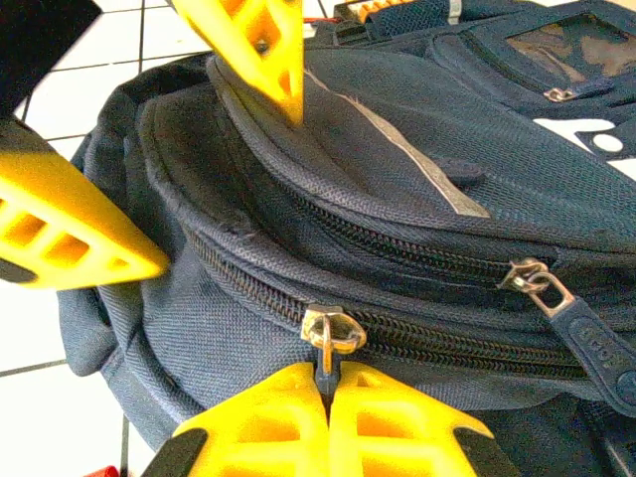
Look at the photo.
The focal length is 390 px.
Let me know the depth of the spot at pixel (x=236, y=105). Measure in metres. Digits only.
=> 0.115
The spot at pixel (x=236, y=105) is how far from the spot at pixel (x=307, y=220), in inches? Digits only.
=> 1.6
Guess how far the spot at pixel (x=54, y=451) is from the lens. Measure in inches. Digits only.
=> 8.2
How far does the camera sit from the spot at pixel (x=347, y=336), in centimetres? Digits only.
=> 8.5
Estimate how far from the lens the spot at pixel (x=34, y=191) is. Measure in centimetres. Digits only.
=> 10.7
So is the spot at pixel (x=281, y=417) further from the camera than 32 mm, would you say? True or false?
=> true
